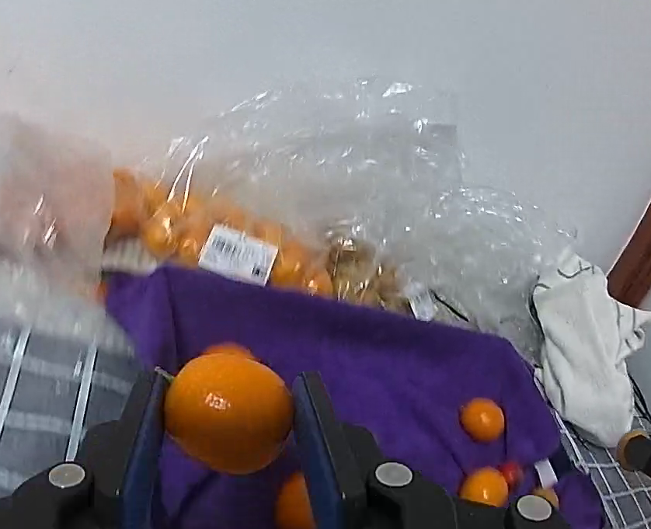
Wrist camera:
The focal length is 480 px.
Q1. Say the depth of pixel [93, 405].
1) 19.8 inches
2) 4.3 inches
3) 9.2 inches
A1. 3

Q2. How far would I have to move to get from pixel [62, 273] to pixel [287, 43] in a straight line?
1) 11.0 inches
2) 6.0 inches
A2. 1

Q3. Of pixel [62, 273] and pixel [471, 412], which lies nearer to the camera?
1) pixel [62, 273]
2) pixel [471, 412]
A3. 1

Q4. Give the depth of pixel [557, 168] relative to the camera.
1) 141.0 inches
2) 22.1 inches
3) 76.1 inches
4) 41.0 inches
A4. 2

Q5. Which is the more faraway one, pixel [159, 174] or pixel [320, 173]?
1) pixel [320, 173]
2) pixel [159, 174]
A5. 1

